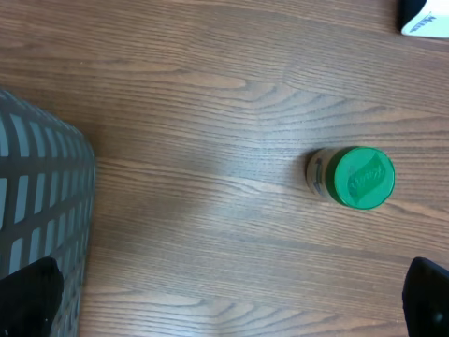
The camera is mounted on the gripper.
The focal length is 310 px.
Operator: Can I get the width of the green-lidded jar? Give it in mm.
Robot: 60 millimetres.
Operator: What's the overall length of the green-lidded jar? Give it in mm.
Robot: 95 millimetres.
Operator: Where along the depth axis is the green-lidded jar, counting from the camera? Give it in mm.
Robot: 308 millimetres.
